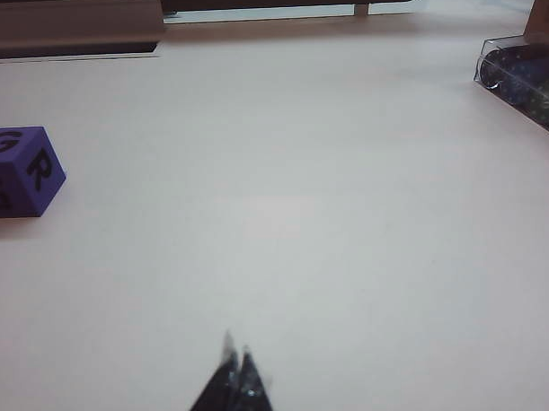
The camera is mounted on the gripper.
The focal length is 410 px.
**Work out how far the spot at pixel (359, 288) is from the camera's viewpoint. Give it in mm.**
Depth: 248 mm.

**I need to know if the spot at pixel (478, 378) is closer than 91 mm to the camera. Yes or no?**
No.

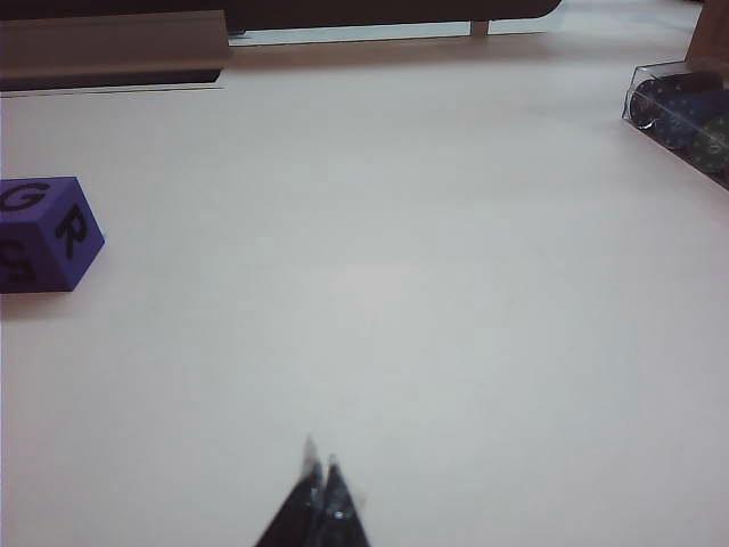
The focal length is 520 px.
**Work out how far the spot at pixel (606, 220) is from the camera's viewpoint. Give it in mm.**
Depth: 350 mm.

**I need to know if the spot at pixel (182, 113) is closer than 300 mm to the camera. Yes or no?**
No.

